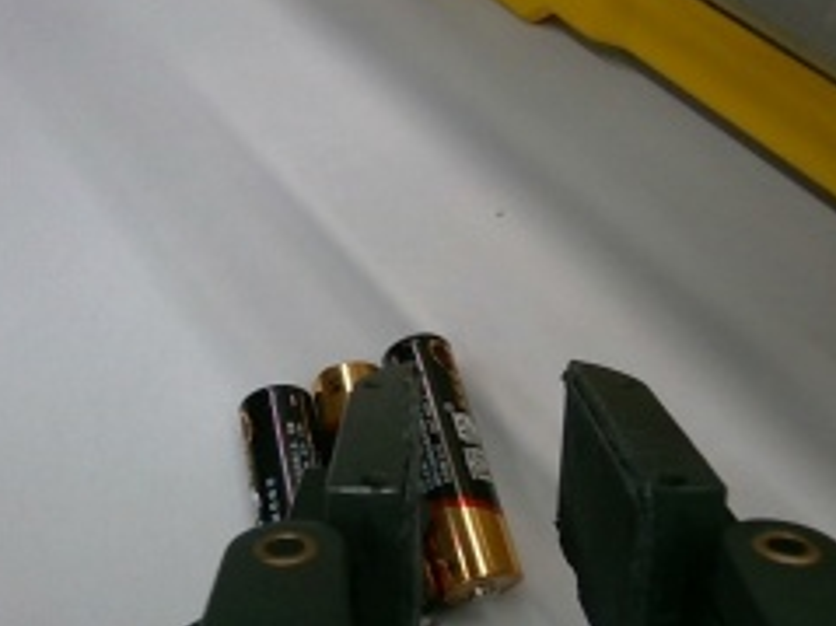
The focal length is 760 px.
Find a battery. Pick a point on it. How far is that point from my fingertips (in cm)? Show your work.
Where the fingertips would meet: pixel (488, 439), depth: about 11.2 cm
Battery: pixel (470, 543), depth: about 12.1 cm
Forward = object depth - fingertip depth = 12.1 - 11.2 = 0.9 cm
Right of the fingertips: about -0.2 cm
Down from the fingertips: about 1.7 cm
Distance = sqrt(forward^2 + right^2 + down^2) = sqrt(0.9^2 + (-0.2)^2 + 1.7^2) = 1.9 cm
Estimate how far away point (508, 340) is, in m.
0.16
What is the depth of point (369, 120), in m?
0.20
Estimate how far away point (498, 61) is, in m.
0.21
